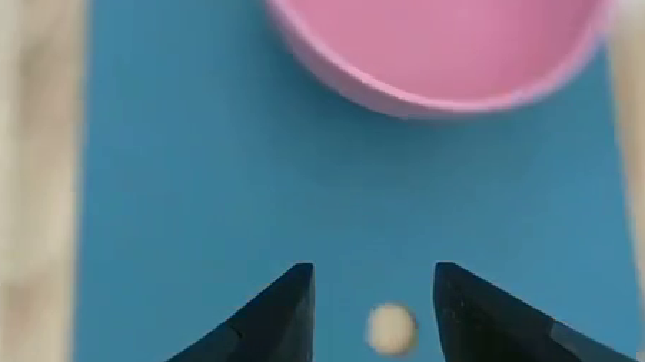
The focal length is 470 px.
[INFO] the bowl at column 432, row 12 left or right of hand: Right.
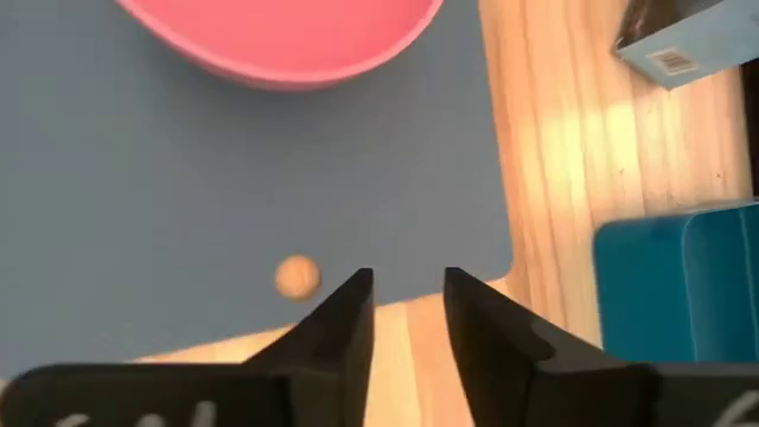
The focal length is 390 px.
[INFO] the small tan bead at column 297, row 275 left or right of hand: Left.
